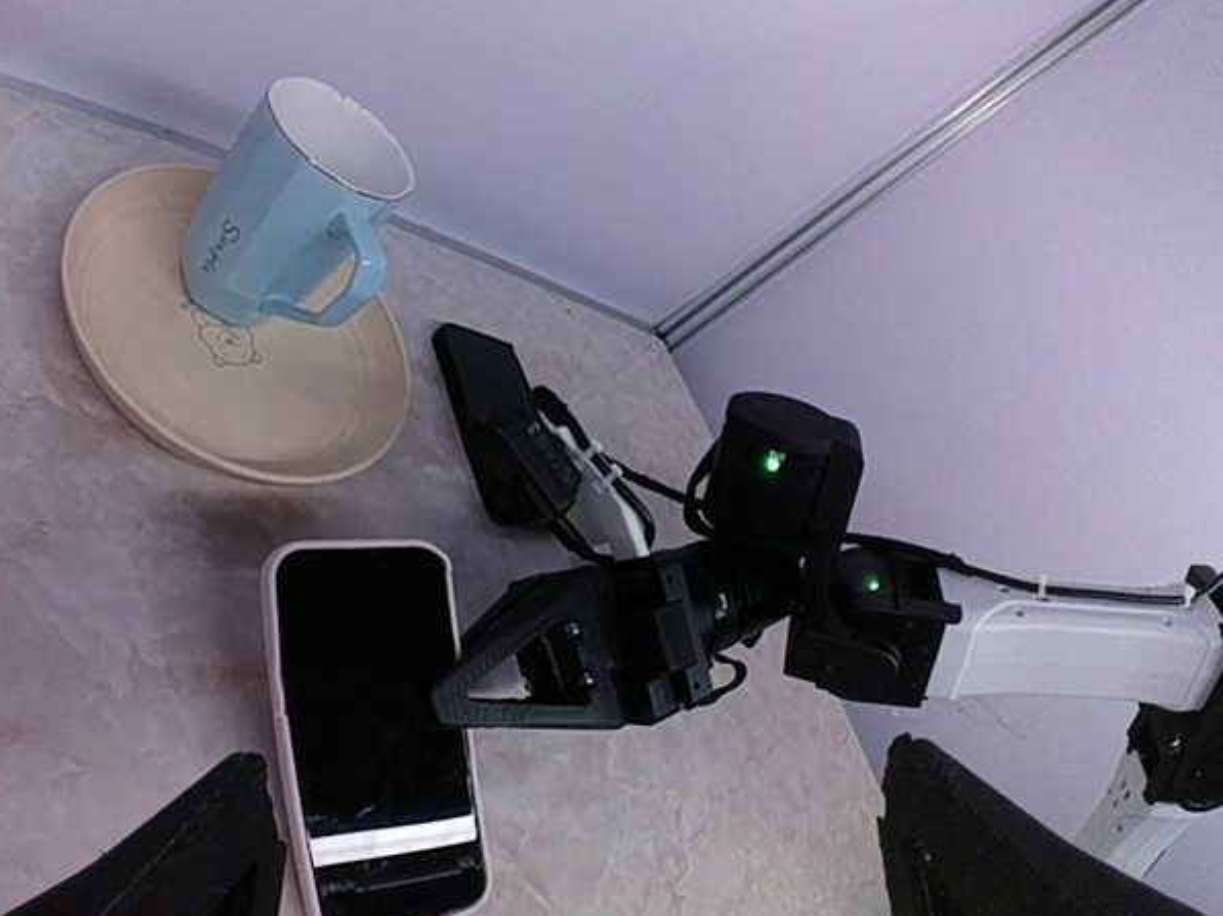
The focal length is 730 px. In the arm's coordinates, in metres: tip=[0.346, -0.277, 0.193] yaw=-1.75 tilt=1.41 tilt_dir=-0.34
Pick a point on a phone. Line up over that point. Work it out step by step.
Phone: at (359, 626)
Where the gripper would land: (169, 906)
Error right in the picture ≈ 0.025 m
Error up in the picture ≈ 0.109 m
Picture right, in the arm's axes = (cos(yaw), sin(yaw)) = (cos(-1.75), sin(-1.75)) = (-0.178, -0.984)
Picture up, in the arm's axes = (-sin(yaw), cos(yaw)) = (0.984, -0.178)
Move = error right · picture right + error up · picture up = 0.025 · (-0.178, -0.984) + 0.109 · (0.984, -0.178) = (0.103, -0.044) m
New position = tip + move = (0.346, -0.277) + (0.103, -0.044) = (0.449, -0.321) m
Length of the move = √(0.103² + (-0.044)²) = 0.112 m
Lined up before the move (within 0.02 m)? 0.112 ≥ 0.02, so no
